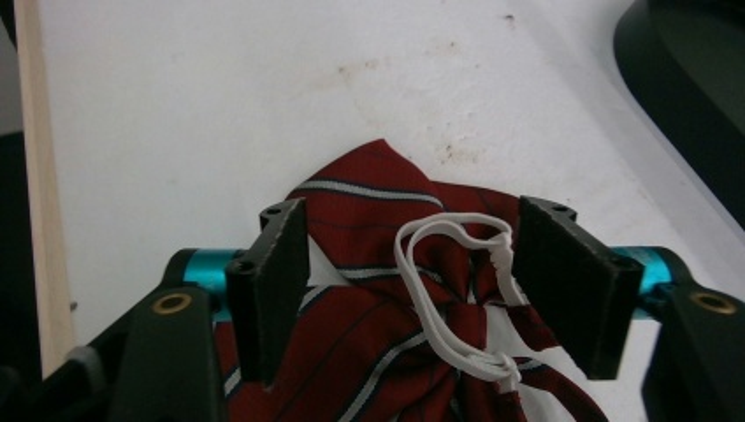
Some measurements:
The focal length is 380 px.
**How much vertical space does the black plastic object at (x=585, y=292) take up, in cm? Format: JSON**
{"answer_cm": 8.1}

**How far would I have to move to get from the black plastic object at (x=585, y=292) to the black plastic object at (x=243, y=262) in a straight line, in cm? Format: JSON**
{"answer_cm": 8.5}

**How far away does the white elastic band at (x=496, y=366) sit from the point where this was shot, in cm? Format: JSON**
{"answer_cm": 12.5}

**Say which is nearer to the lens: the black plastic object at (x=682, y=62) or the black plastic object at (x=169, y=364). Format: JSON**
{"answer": "black plastic object at (x=169, y=364)"}

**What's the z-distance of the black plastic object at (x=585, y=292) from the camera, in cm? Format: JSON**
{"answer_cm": 9.5}

